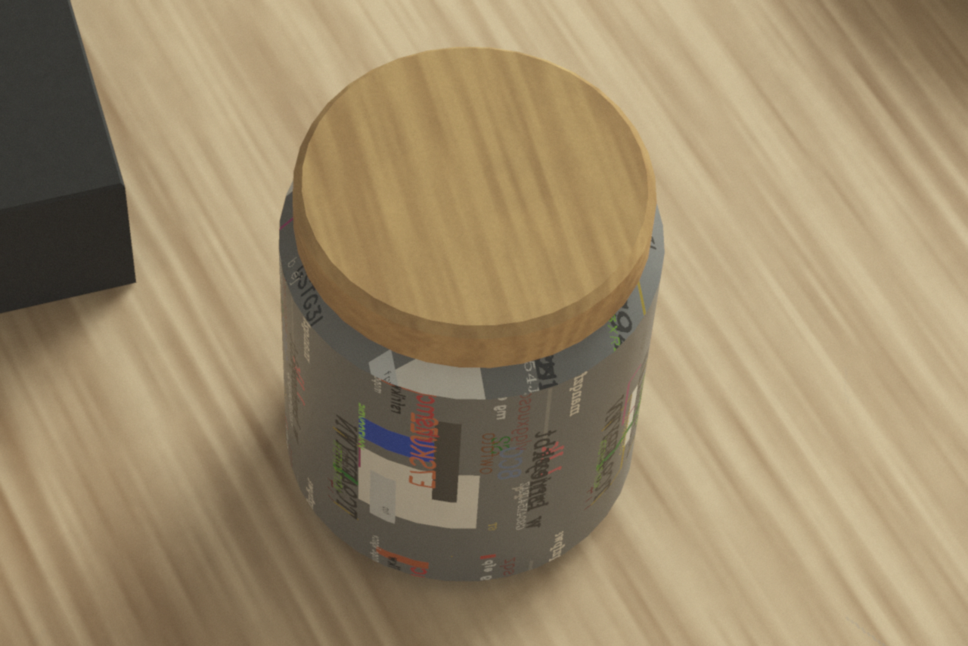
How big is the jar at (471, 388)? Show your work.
Actual span ≈ 12.7 cm
Endpoints: (471, 47), (471, 580)
Span in the image = 580 - 47 = 533 px
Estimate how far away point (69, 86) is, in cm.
67.6
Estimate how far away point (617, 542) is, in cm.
65.8
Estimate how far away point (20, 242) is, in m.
0.666
